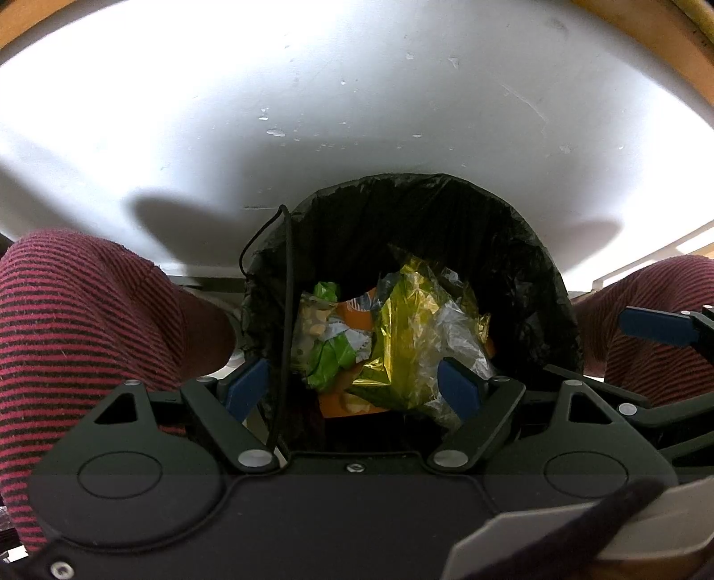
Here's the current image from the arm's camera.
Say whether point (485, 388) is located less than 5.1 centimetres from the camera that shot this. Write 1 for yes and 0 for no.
0
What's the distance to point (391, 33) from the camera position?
15.7 centimetres
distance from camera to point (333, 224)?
28.5 centimetres
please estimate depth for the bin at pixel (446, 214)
29.6 centimetres
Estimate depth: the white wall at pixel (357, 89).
20.2 centimetres
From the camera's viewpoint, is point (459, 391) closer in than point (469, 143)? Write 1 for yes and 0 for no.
1
